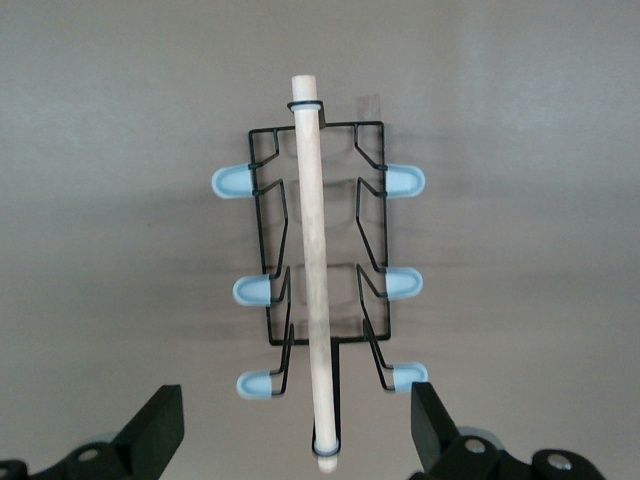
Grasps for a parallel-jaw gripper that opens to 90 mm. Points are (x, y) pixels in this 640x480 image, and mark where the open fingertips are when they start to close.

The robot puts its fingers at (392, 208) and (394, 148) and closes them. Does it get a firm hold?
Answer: Yes

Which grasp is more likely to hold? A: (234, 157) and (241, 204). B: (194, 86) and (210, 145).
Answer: A

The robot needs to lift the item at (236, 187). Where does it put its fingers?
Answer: [[242, 149], [251, 210]]

